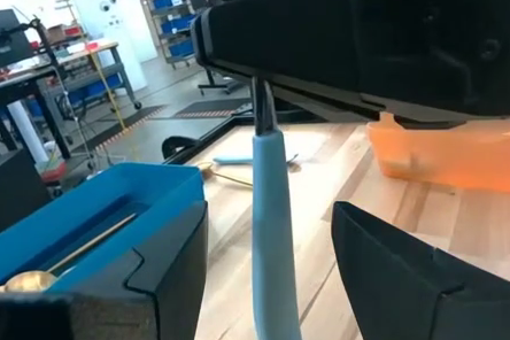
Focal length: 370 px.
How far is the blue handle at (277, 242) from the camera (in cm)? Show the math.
Physical size ≈ 1.2 cm
Opposite edges: (252, 245), (292, 241)
Size in the image = sqrt((292 - 252)^2 + (245 - 241)^2) = 40 px
Distance from the camera = focal length * physical size / size in the image = 370 * 1.2 / 40 = 11.1 cm
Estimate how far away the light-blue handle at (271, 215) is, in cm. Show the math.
Physical size ≈ 1.1 cm
Opposite edges: (252, 218), (290, 214)
Size in the image = sqrt((290 - 252)^2 + (218 - 214)^2) = 38 px
Distance from the camera = focal length * physical size / size in the image = 370 * 1.1 / 38 = 10.7 cm
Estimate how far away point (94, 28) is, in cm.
528.4
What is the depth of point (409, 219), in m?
0.375
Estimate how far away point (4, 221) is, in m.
2.233
